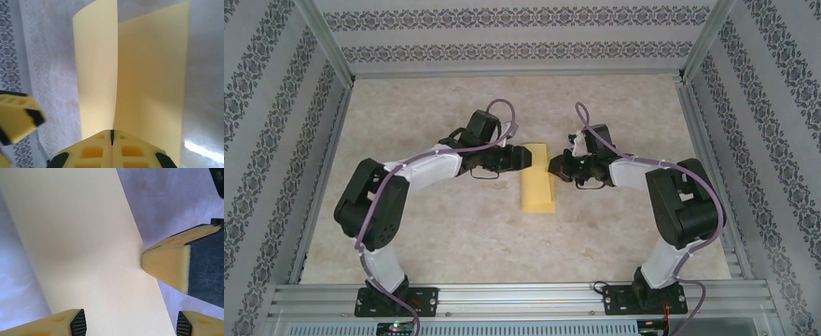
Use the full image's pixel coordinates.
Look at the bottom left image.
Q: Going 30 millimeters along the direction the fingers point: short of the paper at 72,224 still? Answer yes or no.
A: Yes.
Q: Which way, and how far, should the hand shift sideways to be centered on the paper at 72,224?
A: 0.040 meters left.
